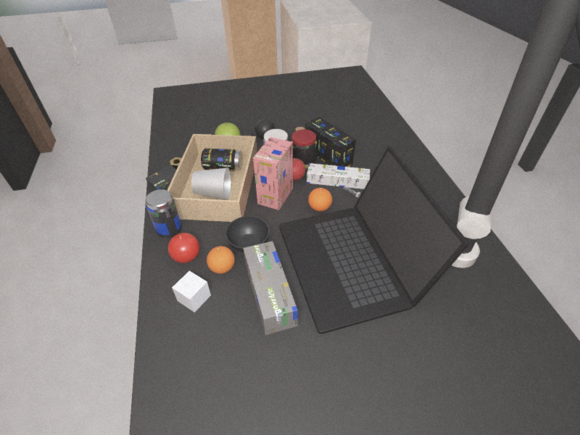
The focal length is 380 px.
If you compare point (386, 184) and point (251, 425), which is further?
point (386, 184)

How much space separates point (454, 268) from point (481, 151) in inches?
72.70

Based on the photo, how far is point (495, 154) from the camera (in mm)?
723

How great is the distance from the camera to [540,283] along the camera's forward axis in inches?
69.68

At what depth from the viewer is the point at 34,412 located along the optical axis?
140.7cm

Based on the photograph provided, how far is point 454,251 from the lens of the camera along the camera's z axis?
74.6cm

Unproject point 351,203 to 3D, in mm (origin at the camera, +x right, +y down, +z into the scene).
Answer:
(174, -40, 1092)

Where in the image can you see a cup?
(212, 183)

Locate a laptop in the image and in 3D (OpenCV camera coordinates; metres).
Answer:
(373, 250), at (0.208, 0.082, 0.955)

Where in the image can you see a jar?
[163,213]

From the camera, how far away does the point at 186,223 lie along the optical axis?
1.04 metres

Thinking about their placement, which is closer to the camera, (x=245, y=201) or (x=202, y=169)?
(x=245, y=201)

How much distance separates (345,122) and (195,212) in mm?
665

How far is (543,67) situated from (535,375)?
56.5 cm

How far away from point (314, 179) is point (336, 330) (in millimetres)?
477

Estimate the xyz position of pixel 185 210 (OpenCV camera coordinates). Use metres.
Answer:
(-0.278, -0.018, 1.030)

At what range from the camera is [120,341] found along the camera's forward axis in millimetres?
1595

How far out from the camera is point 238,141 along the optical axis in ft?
3.97

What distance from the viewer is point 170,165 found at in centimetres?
118.1
